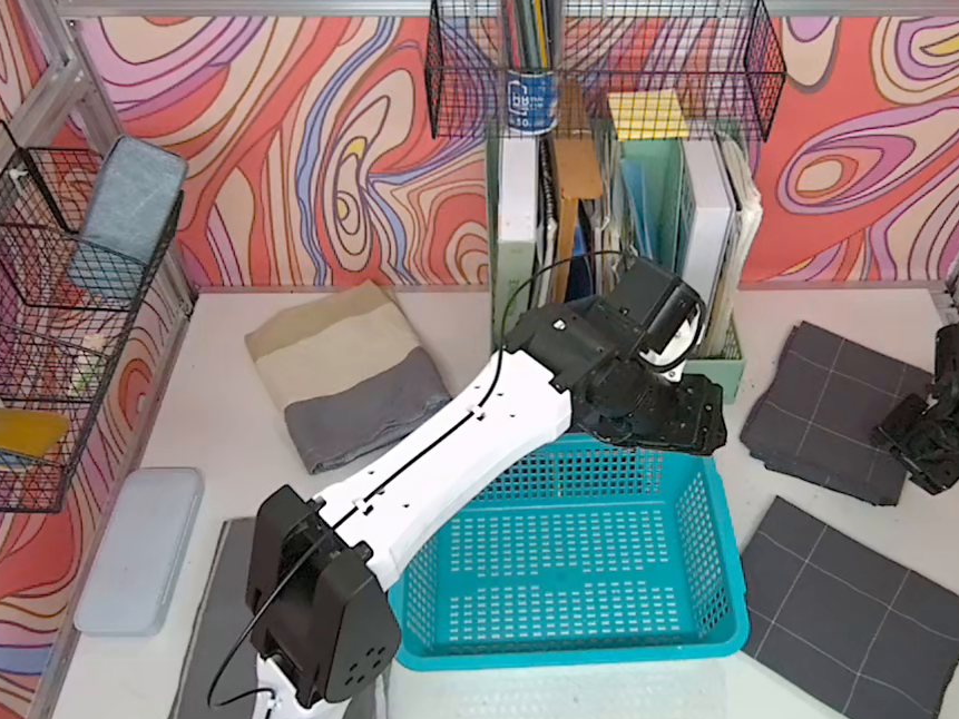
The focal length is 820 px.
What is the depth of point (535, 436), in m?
0.569
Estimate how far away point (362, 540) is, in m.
0.492
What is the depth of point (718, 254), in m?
0.996
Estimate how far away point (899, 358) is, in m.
1.127
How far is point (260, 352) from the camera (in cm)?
113.7
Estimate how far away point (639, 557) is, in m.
0.954
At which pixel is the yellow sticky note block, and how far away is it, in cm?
(635, 114), 93.1 cm
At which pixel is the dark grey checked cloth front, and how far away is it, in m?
(872, 640), 0.884 m
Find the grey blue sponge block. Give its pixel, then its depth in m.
(137, 190), 0.822 m
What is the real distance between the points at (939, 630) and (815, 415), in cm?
29.5
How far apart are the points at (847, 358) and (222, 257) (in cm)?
91.7
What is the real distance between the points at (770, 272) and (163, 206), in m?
0.852
